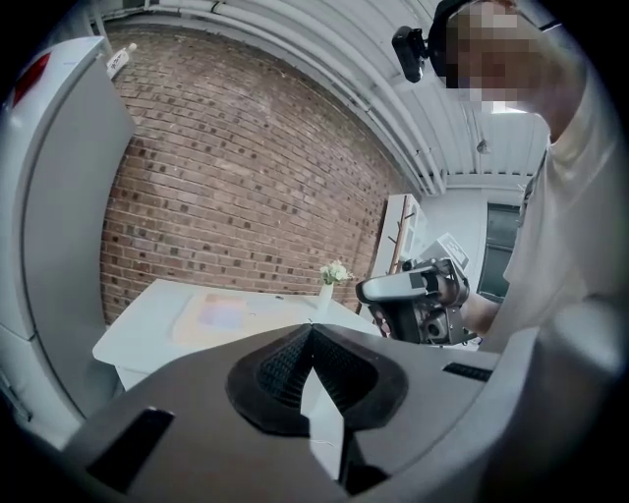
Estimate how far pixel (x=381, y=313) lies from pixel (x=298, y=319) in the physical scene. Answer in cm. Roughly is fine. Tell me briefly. It comes to 62 cm.
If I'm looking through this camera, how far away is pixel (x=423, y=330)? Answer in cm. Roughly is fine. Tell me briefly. 16 cm.
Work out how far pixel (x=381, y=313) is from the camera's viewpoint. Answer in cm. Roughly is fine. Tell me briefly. About 17 cm from the camera.
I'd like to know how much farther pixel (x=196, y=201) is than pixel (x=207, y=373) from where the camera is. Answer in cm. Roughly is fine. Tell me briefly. Approximately 61 cm.
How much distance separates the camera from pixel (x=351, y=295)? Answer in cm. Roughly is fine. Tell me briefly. Close to 150 cm.
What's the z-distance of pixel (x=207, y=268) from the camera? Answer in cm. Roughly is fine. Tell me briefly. Somewhere near 74 cm.
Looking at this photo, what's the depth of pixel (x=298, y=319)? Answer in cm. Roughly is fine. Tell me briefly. It's roughly 71 cm from the lens.
